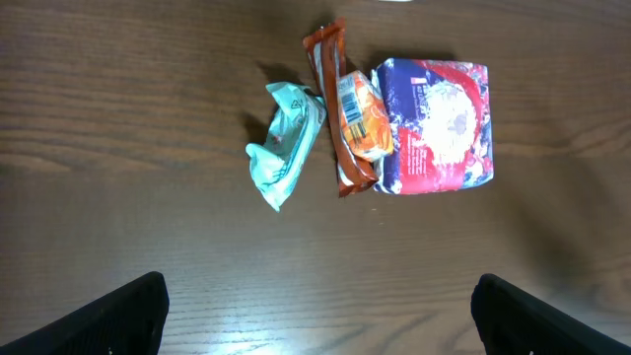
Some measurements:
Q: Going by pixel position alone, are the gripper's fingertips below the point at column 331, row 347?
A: No.
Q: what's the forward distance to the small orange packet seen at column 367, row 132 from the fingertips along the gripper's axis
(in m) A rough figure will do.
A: 0.20 meters or so.
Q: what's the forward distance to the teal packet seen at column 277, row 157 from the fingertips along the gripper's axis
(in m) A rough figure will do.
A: 0.19 meters or so.
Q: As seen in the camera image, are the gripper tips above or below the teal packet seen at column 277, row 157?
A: In the camera image, the gripper tips are below the teal packet seen at column 277, row 157.
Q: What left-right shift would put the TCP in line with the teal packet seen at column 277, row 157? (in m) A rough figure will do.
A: I'd say 0.04 meters to the left.
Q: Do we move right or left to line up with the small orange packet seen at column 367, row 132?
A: Confirmed: right.
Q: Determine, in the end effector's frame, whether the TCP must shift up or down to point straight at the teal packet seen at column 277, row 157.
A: Move the gripper down.
